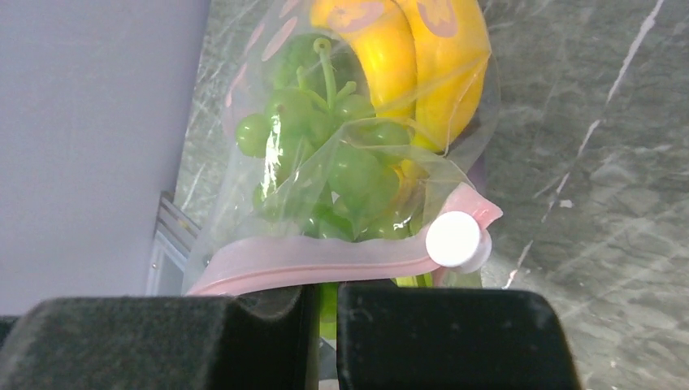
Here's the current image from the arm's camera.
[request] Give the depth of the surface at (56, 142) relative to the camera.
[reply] about 453mm
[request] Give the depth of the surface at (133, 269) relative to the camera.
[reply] about 632mm
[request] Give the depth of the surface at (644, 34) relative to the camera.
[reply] about 230mm
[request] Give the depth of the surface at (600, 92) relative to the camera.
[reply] about 246mm
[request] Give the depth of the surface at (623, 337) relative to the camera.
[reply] about 247mm
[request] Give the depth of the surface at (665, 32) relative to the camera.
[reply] about 224mm
